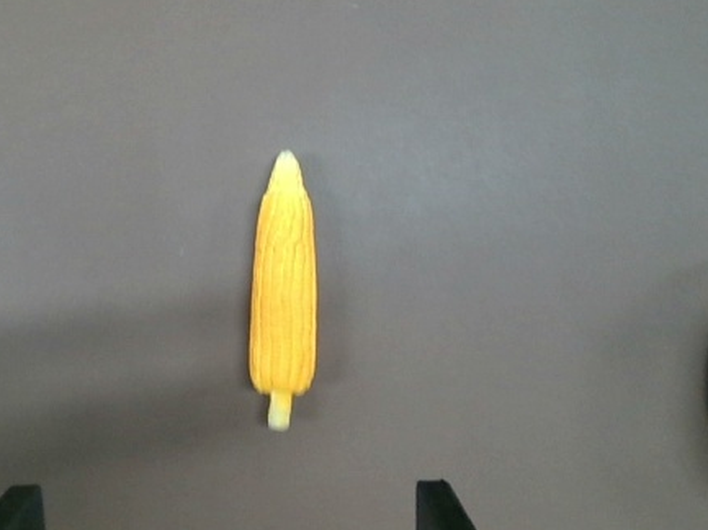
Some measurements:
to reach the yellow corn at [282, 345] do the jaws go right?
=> Yes.
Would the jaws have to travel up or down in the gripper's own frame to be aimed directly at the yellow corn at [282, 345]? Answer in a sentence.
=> Shift down.
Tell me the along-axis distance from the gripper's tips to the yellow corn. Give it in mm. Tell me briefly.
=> Around 303 mm forward.
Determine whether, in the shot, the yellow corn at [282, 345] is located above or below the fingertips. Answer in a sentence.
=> The yellow corn at [282, 345] appears above the fingertips in the shot.
